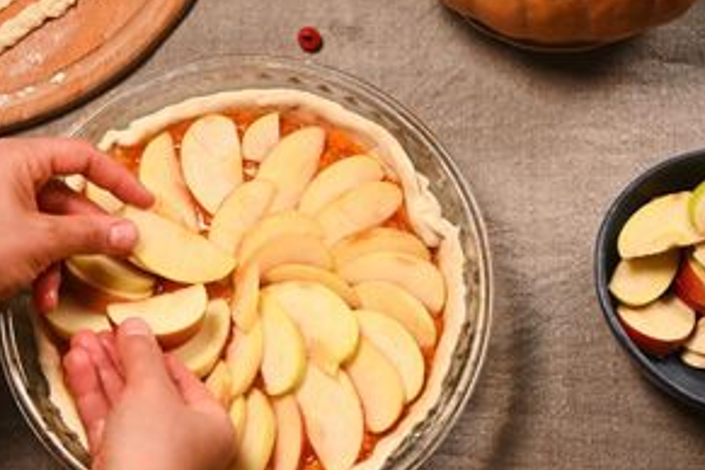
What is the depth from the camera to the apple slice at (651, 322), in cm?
72.2
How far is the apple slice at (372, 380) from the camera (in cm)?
71.3
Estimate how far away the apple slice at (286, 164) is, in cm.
74.7
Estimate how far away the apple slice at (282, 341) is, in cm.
70.2
